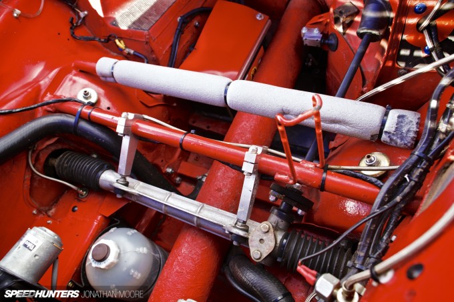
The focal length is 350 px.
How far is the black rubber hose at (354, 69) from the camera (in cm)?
46.5
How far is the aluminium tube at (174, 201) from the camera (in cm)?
49.8
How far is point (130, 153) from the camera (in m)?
0.534
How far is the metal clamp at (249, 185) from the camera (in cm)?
44.8
